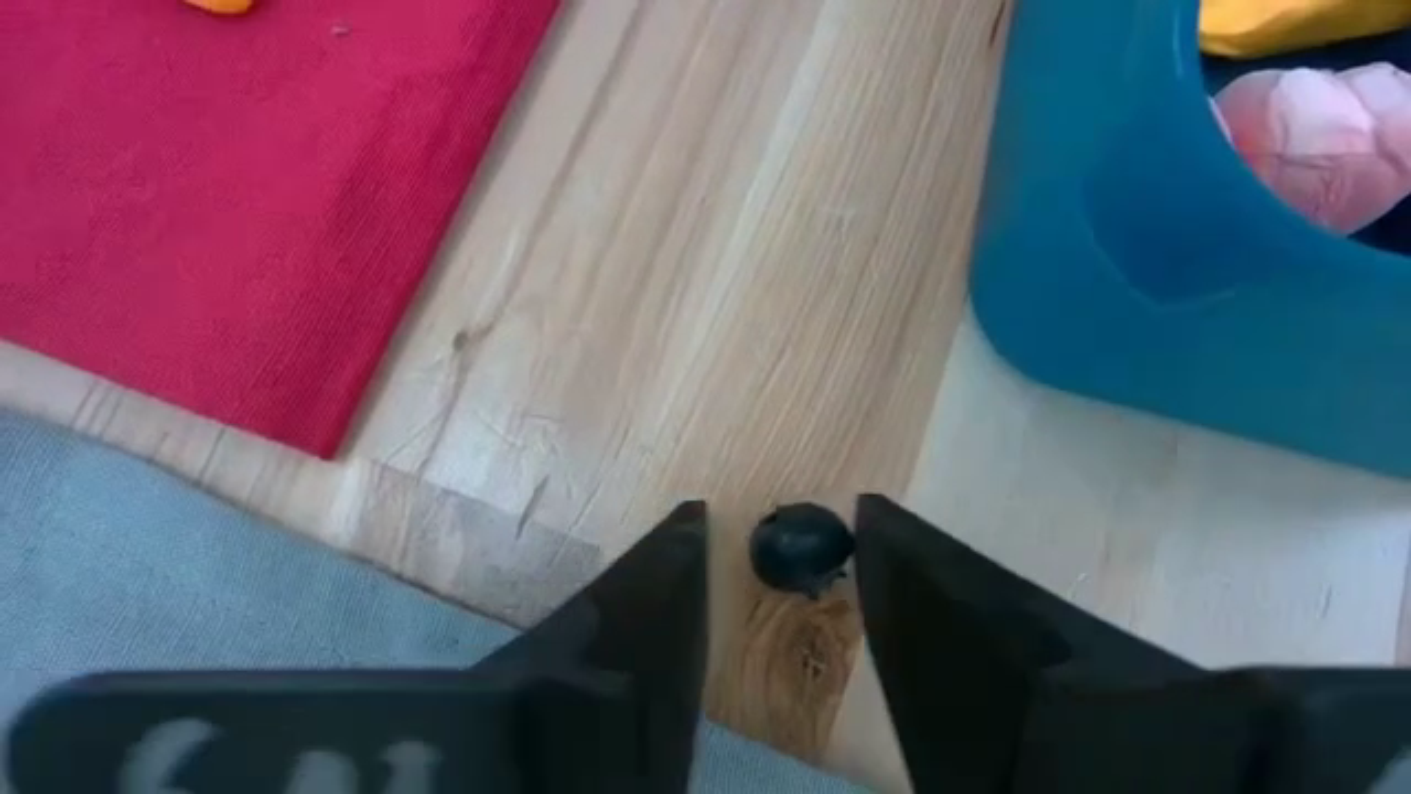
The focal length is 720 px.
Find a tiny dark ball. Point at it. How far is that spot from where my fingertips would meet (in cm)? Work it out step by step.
Where the fingertips would meet: at (779, 528), depth ≈ 11.0 cm
Tiny dark ball: at (801, 539), depth ≈ 11.1 cm
Forward = object depth - fingertip depth = 11.1 - 11.0 = 0.1 cm
Right of the fingertips ≈ 0.4 cm
Down from the fingertips ≈ 0.2 cm
Total distance = √(forward² + right² + down²) = √(0.1² + 0.4² + 0.2²) = 0.5 cm
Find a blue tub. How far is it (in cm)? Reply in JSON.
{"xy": [1173, 301], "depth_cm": 8.7}
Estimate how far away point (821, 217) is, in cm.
13.4
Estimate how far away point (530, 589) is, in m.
0.116
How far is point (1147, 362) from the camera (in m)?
0.106
